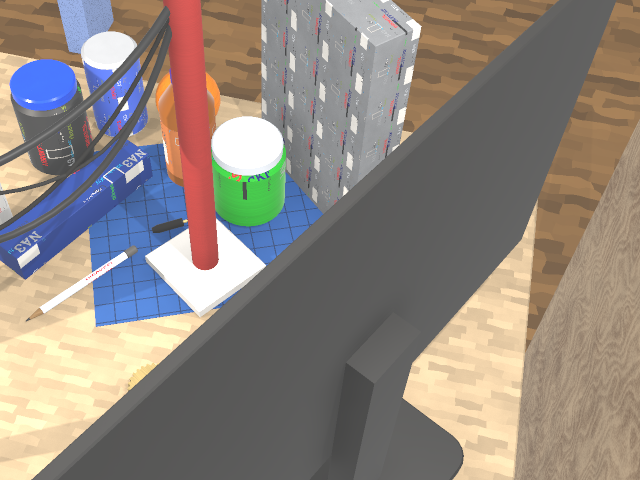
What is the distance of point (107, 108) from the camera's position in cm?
104.6

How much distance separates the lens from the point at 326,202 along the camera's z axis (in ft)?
3.31

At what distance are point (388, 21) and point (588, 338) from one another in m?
0.50

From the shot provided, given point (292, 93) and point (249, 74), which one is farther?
point (249, 74)

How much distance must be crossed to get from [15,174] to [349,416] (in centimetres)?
59.8

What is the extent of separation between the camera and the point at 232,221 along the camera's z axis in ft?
3.30

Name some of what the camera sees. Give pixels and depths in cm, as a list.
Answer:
- pencil (84, 282): 94.7 cm
- can (100, 67): 99.5 cm

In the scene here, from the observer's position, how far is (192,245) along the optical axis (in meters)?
0.93

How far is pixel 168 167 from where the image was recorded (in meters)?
1.04

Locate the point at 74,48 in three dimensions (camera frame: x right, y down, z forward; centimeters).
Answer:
(-67.8, -52.9, 237.3)

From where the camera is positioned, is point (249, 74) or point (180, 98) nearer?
point (180, 98)

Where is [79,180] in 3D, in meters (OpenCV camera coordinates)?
(-0.277, -0.069, 0.991)

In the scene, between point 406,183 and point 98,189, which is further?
point 98,189

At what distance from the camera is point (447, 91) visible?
2376 mm

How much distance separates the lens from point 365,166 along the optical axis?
90.8cm

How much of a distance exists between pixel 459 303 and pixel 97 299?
1.311 ft

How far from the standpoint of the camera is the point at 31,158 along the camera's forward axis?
3.395 ft

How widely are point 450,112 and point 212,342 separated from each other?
0.19 meters
